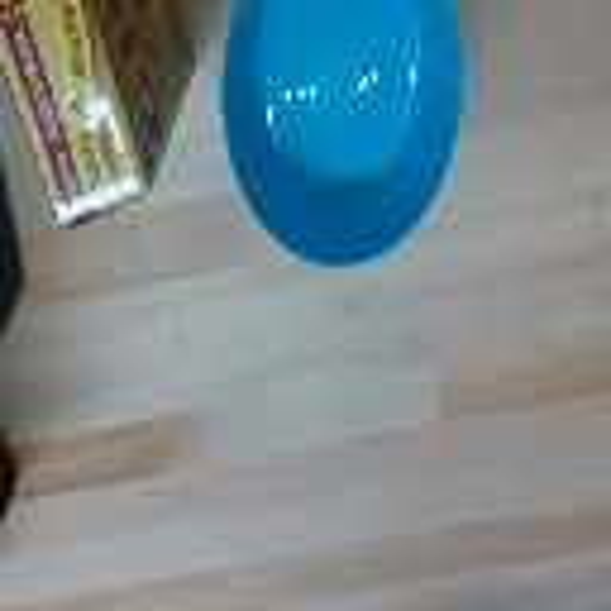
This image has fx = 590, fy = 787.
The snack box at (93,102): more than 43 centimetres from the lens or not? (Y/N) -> N
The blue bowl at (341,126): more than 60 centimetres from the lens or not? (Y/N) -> N
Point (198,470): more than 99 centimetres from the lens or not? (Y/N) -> N
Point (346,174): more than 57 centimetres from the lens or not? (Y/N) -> N
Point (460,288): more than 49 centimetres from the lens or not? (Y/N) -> N
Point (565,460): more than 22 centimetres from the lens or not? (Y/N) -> Y
